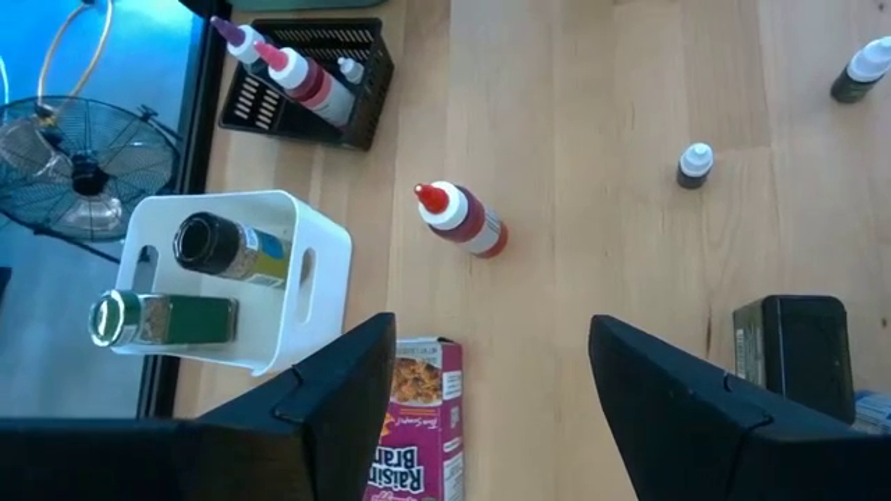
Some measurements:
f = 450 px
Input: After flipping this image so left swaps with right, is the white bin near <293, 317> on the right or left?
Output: Right.
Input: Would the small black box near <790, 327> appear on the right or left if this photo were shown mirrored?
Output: Left.
